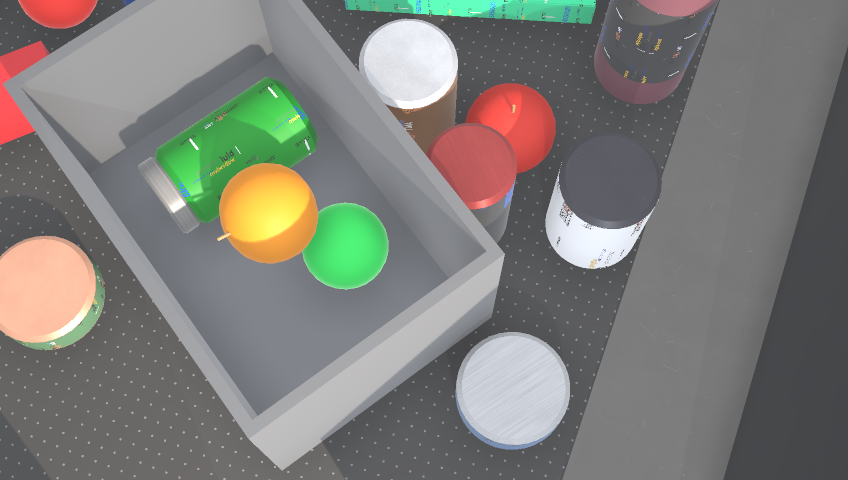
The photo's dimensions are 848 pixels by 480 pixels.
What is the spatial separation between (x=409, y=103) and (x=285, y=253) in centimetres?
14.2

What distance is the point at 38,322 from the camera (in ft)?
2.871

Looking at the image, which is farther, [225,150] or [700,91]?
[700,91]

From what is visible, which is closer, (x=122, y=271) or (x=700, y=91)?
(x=122, y=271)

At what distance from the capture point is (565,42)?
98.4cm

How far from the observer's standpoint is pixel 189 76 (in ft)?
3.022

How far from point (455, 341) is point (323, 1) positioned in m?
0.321

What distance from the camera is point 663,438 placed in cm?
155.4

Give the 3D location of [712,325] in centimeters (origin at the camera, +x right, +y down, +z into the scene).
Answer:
(39.9, 11.8, 160.1)

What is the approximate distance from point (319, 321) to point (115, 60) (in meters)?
0.250

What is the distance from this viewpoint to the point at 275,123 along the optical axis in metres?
0.885

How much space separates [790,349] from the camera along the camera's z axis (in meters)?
1.414

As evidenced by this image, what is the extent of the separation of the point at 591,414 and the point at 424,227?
30.09 inches

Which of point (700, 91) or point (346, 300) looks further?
point (700, 91)

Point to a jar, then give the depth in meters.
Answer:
[228,150], 0.878 meters

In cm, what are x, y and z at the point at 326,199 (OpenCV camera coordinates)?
(-7.9, -3.3, 93.8)

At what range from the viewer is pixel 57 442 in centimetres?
88.2

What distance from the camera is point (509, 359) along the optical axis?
2.837 ft
